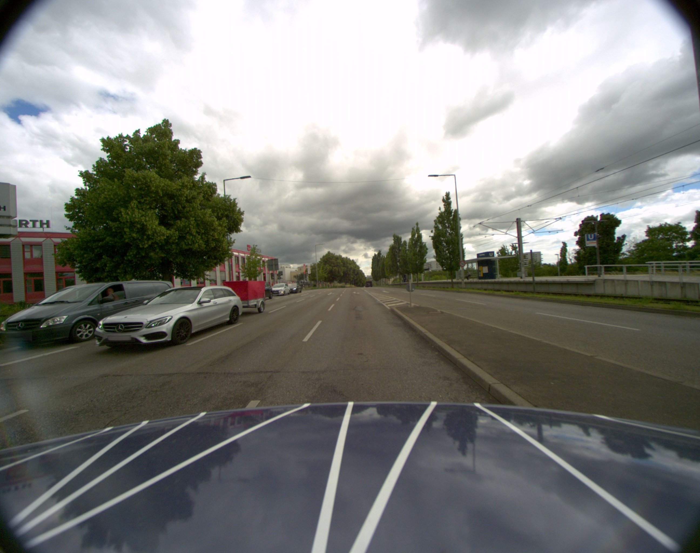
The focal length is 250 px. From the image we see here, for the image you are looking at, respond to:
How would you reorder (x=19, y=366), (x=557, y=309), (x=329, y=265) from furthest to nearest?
(x=329, y=265) → (x=557, y=309) → (x=19, y=366)

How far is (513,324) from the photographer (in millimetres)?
8075

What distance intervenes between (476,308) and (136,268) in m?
18.8

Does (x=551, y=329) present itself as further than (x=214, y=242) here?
No

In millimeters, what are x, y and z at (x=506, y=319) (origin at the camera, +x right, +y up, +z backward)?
(5537, -1449, -8767)

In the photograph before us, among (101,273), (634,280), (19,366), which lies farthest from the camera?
(634,280)

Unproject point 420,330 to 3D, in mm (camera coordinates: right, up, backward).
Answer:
(1963, -1451, -6972)

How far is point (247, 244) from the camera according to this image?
49560 mm

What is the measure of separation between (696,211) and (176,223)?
54.4 meters

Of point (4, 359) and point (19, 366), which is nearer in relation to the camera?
point (19, 366)

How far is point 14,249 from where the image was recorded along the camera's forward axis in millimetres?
24071

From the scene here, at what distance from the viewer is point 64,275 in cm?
2898

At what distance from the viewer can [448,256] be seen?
1005 inches

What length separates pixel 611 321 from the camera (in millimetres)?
7764

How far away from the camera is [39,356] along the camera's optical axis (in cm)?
653

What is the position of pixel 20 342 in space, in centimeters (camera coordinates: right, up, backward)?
(-878, -168, -653)

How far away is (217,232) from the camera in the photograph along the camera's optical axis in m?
15.3

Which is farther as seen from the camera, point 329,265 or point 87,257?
point 329,265

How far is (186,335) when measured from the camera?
21.3 feet

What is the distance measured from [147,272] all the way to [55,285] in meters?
18.4

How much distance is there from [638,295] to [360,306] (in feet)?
53.5

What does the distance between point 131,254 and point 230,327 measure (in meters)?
8.34

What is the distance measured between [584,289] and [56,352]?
27.0 meters
